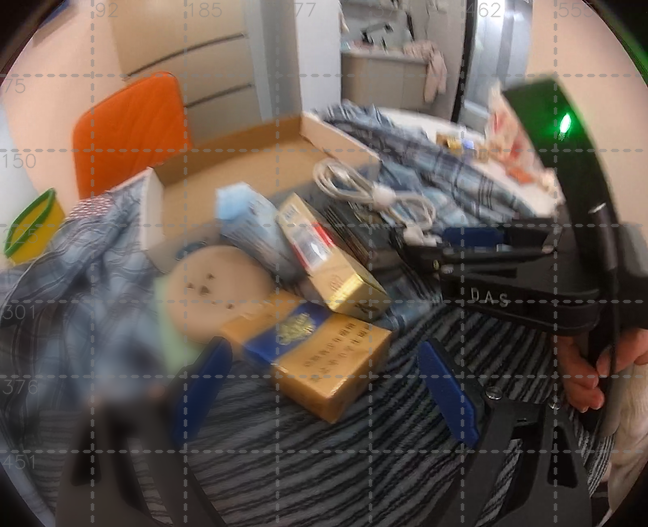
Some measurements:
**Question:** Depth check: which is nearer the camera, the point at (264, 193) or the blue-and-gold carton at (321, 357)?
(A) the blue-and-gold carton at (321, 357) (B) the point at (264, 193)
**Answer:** (A) the blue-and-gold carton at (321, 357)

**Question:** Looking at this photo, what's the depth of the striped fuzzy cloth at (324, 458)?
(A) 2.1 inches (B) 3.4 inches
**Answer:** (B) 3.4 inches

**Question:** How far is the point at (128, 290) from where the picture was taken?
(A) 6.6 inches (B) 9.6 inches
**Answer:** (A) 6.6 inches

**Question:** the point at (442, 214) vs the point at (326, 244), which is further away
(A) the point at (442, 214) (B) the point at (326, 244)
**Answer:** (A) the point at (442, 214)

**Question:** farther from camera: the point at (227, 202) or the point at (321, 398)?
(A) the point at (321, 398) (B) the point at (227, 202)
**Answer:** (B) the point at (227, 202)

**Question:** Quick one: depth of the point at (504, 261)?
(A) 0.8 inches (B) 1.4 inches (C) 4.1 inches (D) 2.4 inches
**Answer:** (C) 4.1 inches

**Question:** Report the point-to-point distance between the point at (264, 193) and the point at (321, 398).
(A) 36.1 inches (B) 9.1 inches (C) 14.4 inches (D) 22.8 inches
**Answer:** (B) 9.1 inches

